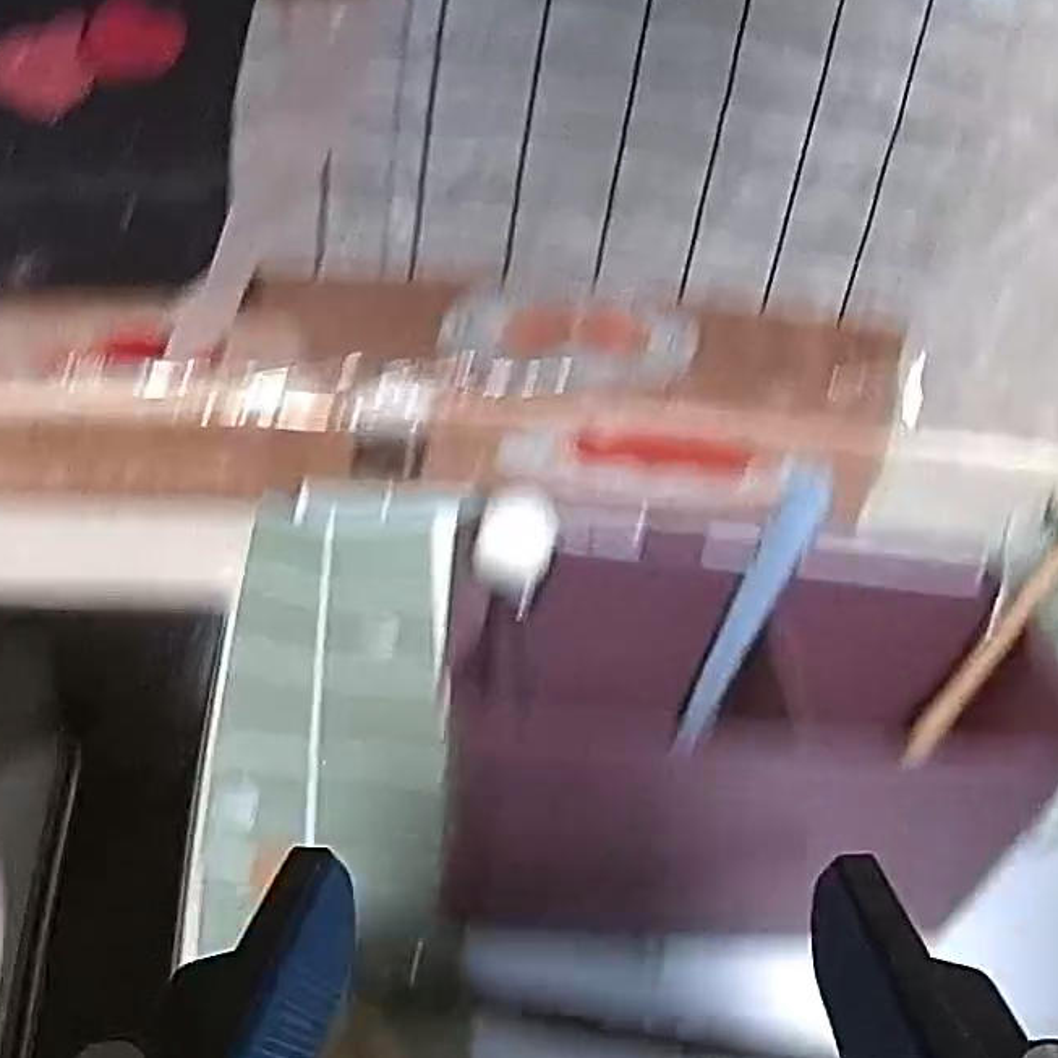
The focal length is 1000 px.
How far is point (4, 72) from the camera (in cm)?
31.8
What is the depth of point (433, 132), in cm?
37.4
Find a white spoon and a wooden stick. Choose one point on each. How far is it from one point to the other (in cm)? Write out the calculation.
White spoon: pixel (516, 537), depth ≈ 27.5 cm
Wooden stick: pixel (1011, 616), depth ≈ 30.5 cm
Difference across the image ≈ 16.1 cm
Depth difference = 30.5 - 27.5 = 3.0 cm
Straight-line distance = √(difference across the image² + depth difference²) = √(16.1² + 3.0²) = 16.4 cm
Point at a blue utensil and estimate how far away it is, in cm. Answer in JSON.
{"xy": [752, 616], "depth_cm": 29.9}
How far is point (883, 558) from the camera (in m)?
0.313
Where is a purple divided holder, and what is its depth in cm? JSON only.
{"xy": [736, 760], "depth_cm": 24.7}
